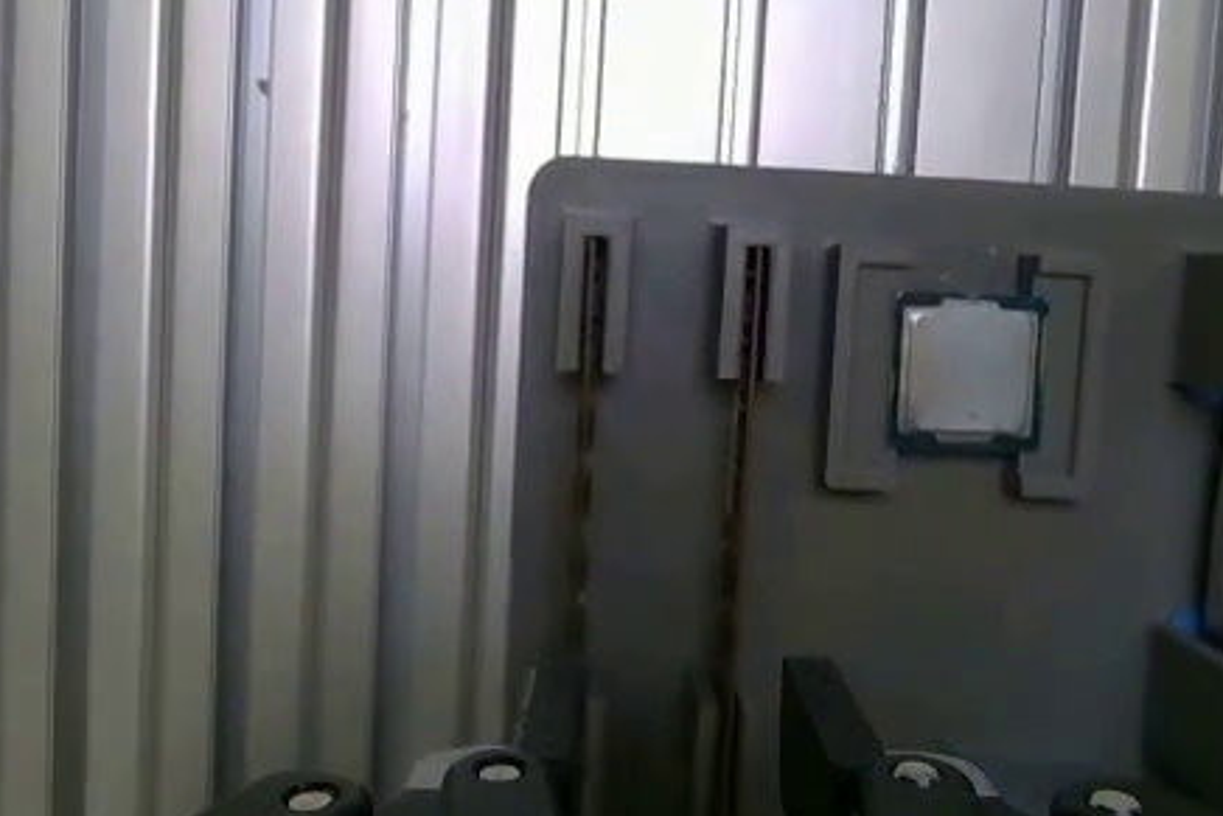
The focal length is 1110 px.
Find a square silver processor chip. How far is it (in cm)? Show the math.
Pixel: (969, 354)
Opposite edges: (967, 298), (967, 447)
Size in pixels = 447 - 298 = 149 px
Actual size ~ 3.5 cm
Depth = focal length * actual size / size in pixels = 1110 * 3.5 / 149 = 26.1 cm
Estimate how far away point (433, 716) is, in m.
0.277
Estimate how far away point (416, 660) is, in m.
0.277
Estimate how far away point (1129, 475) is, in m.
0.271
